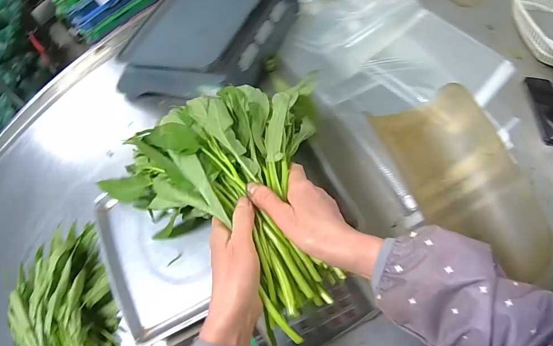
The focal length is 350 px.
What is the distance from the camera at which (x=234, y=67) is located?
60.5cm

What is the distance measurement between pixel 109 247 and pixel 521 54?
2.966 feet

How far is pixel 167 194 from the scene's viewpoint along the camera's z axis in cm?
39.3

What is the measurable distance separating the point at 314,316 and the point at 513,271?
0.329 m

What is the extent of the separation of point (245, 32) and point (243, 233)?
1.463 feet

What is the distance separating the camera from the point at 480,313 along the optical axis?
0.212 metres

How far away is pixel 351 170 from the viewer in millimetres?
585

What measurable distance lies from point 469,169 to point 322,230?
0.365 meters

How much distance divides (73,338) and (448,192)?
0.675 metres

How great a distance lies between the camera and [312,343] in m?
0.425

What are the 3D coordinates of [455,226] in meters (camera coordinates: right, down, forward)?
(0.281, 0.077, 0.485)

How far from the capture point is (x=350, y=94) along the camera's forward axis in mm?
631

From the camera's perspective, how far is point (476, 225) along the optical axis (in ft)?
1.559

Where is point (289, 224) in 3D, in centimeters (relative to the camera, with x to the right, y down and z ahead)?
(1.2, 4.6, 30.8)

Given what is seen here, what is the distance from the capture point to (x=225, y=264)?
29.0 centimetres

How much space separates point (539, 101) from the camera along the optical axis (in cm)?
56.6

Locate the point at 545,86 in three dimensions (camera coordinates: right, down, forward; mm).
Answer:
(579, -228, 578)

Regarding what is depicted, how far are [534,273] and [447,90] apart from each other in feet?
1.172
